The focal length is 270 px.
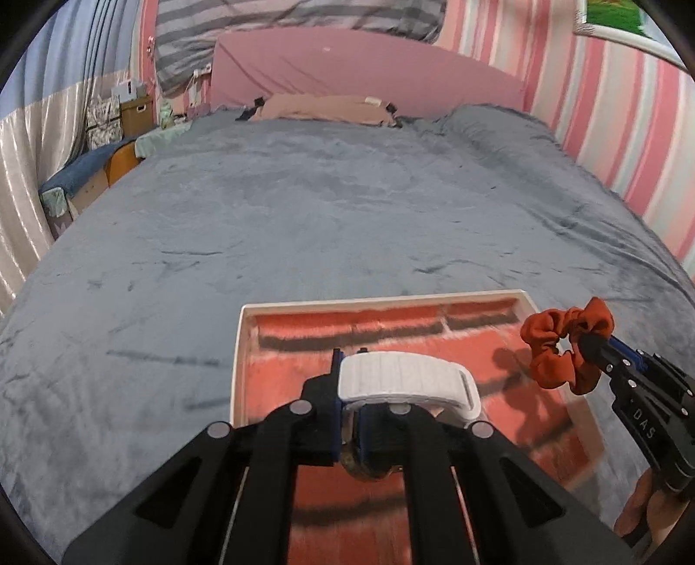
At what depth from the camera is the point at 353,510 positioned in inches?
5.68

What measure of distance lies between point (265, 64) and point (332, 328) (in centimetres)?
158.4

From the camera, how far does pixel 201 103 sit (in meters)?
1.219

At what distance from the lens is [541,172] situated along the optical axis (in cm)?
64.3

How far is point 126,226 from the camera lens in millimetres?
354

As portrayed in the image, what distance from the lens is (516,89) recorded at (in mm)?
1164

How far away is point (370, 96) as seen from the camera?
1236 mm

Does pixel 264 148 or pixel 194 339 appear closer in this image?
pixel 194 339

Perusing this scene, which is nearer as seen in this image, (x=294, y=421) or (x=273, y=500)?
(x=273, y=500)

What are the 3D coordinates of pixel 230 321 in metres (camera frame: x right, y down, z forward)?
(-0.122, 0.038, 0.257)

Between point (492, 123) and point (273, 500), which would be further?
point (492, 123)

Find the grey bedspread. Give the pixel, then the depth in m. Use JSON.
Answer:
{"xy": [303, 217], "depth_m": 0.414}

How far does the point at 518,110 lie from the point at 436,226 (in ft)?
4.875

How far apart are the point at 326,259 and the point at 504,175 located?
78.2cm

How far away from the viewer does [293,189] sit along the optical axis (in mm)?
483

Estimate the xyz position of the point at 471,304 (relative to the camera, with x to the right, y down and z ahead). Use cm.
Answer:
(14.4, 2.3, 28.9)

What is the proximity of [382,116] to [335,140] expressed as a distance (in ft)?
1.968

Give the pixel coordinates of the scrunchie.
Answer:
(564, 347)

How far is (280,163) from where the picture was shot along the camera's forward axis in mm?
577

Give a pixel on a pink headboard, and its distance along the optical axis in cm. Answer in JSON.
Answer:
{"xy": [369, 78], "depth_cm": 117.3}

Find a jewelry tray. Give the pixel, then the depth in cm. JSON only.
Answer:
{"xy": [236, 370], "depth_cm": 18.7}
